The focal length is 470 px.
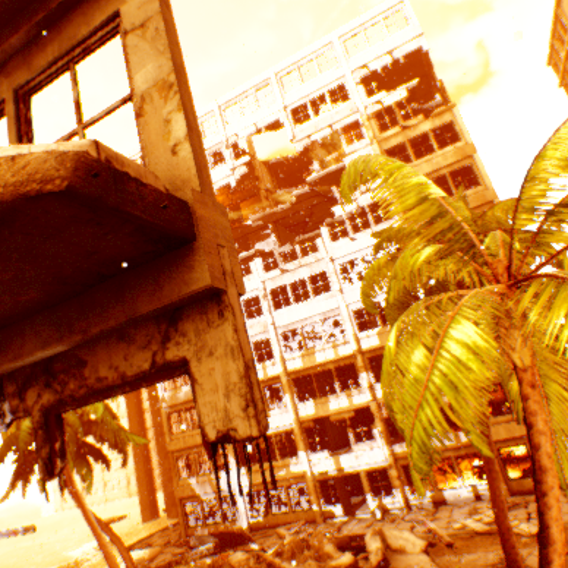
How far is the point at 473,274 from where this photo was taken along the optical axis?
24.2ft

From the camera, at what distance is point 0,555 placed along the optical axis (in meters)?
43.6

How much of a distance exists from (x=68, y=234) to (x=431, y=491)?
91.9 feet

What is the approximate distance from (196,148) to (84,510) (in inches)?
926

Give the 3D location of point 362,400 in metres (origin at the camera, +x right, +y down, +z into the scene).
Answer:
(4.43, 6.73, 28.33)

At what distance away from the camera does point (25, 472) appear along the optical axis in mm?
22651

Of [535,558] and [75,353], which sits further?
[535,558]

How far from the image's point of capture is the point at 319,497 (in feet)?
94.0

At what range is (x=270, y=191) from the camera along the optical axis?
40037mm

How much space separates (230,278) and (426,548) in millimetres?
18088

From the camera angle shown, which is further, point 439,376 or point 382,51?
point 382,51

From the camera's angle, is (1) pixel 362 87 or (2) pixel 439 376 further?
(1) pixel 362 87

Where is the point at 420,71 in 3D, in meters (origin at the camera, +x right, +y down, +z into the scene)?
(9.75, -15.51, 34.22)

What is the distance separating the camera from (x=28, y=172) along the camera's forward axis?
2025 millimetres

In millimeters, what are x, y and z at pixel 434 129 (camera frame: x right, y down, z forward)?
(9001, -9496, 29059)

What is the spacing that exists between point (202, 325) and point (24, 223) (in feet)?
4.10

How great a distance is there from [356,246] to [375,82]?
13.2 m

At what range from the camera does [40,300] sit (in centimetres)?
315

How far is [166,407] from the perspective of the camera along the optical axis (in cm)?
3386

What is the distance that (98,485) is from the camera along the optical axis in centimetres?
7653

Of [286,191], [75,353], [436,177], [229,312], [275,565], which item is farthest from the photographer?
[286,191]

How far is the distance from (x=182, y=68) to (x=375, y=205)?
98.2ft

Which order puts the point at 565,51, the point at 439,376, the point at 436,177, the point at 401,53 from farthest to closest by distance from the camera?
the point at 565,51 > the point at 401,53 > the point at 436,177 > the point at 439,376
